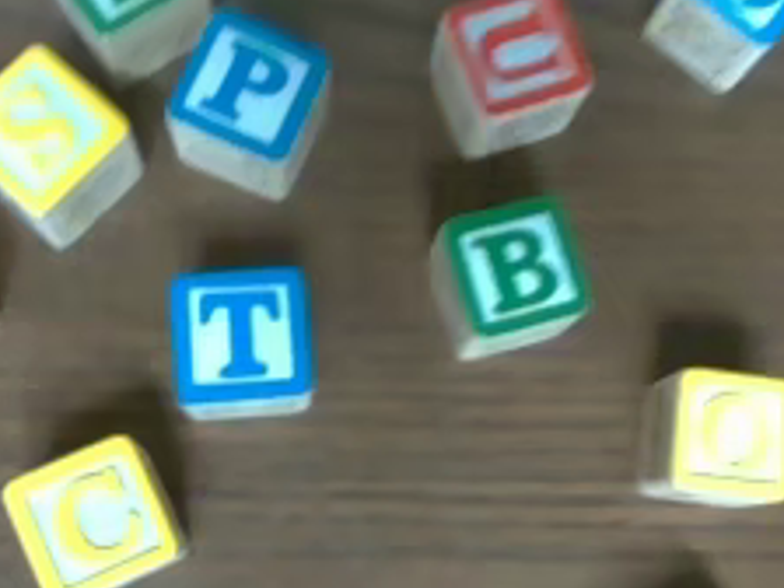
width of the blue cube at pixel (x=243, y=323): 3.0 centimetres
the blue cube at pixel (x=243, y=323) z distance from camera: 25.8 centimetres
